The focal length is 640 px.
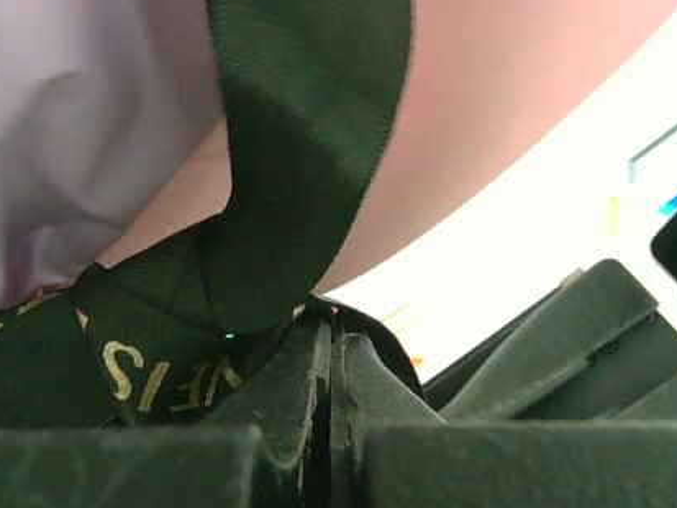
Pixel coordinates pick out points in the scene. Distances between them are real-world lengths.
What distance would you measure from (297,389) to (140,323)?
1.87 inches

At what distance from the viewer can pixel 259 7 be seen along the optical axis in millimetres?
93

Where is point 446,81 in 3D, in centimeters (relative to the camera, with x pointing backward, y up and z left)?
(-12.7, 3.4, -2.2)

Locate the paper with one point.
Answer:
(4, 40)

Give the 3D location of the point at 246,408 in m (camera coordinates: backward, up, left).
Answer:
(-0.086, -0.021, 0.012)

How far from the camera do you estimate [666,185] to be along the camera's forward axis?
2.220 feet

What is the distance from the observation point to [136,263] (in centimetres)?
12.9

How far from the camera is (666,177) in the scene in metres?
0.673

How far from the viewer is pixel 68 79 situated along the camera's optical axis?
0.356 feet

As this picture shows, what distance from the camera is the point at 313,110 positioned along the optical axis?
101mm

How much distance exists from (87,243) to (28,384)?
0.032 metres

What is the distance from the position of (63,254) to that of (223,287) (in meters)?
0.038

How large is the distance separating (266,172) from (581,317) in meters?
0.121

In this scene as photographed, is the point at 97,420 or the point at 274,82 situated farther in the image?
the point at 97,420

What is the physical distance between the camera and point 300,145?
0.105 m

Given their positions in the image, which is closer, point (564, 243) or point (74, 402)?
point (74, 402)

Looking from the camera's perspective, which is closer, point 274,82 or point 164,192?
point 274,82

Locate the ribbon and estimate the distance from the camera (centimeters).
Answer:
(299, 89), 9.9 centimeters

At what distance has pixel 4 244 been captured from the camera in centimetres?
12.4
